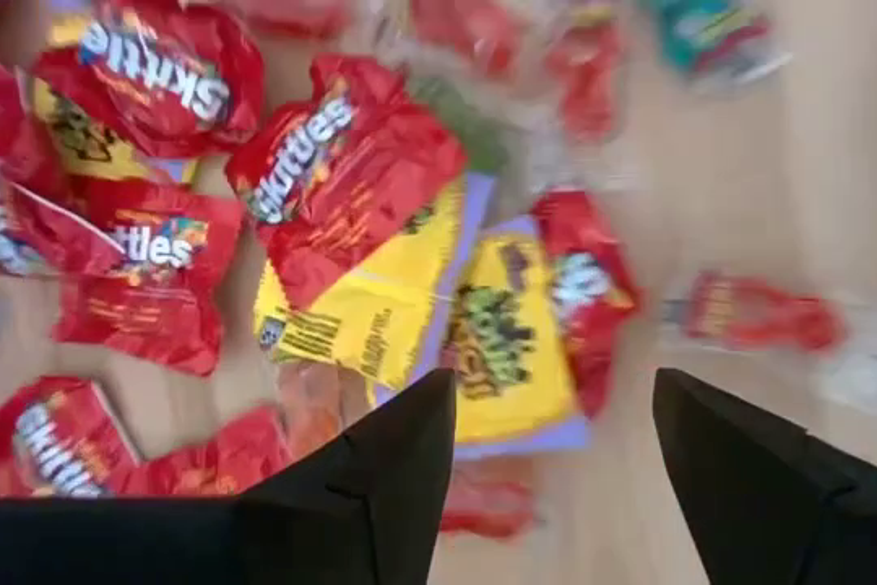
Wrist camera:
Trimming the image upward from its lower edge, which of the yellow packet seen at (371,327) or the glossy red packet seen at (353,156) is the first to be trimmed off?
the yellow packet
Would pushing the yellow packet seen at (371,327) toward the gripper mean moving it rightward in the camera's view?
yes
